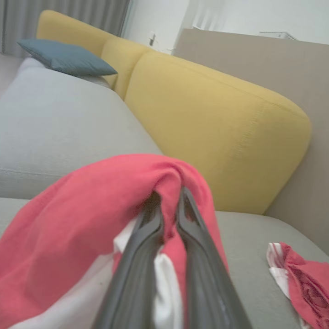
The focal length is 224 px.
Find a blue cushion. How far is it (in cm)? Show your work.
Location: (66, 57)
Edges: (18, 44), (116, 72)
Size in the image = √((116 - 18)² + (72 - 44)²) = 102 px
Real size ≈ 65.0 cm
Distance from the camera = focal length × real size / size in the image = 224 × 65.0 / 102 = 142.7 cm
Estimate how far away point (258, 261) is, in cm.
41.7
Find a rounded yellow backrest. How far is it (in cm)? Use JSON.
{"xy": [219, 123], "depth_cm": 65.5}
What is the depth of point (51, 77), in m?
1.07
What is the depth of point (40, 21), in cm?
215.7
